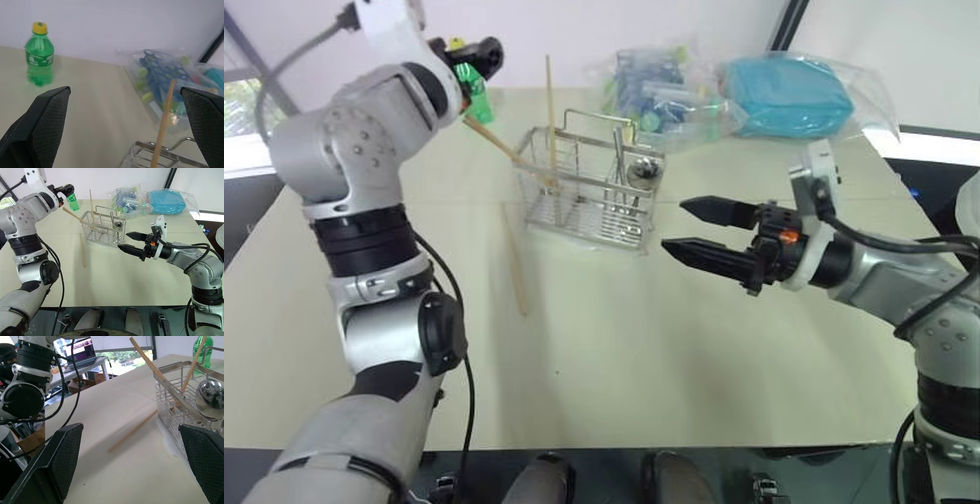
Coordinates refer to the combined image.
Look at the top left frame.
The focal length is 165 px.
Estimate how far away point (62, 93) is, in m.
0.090
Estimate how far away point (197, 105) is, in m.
0.084
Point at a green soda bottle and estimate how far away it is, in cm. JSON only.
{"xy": [39, 55], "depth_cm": 36.8}
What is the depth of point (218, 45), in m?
0.829
